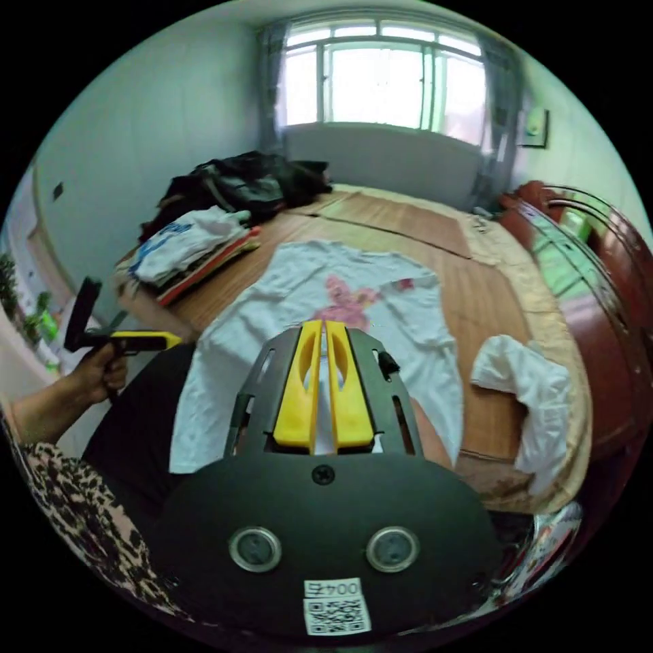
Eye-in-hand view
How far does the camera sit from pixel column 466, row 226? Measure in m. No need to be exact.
0.91m.

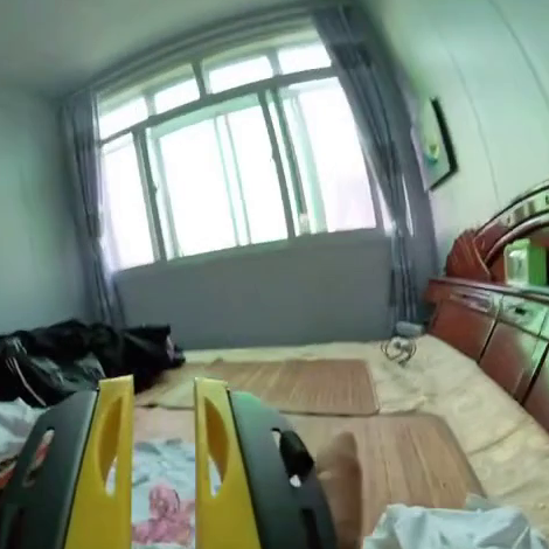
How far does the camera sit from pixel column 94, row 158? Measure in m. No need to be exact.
3.06m.

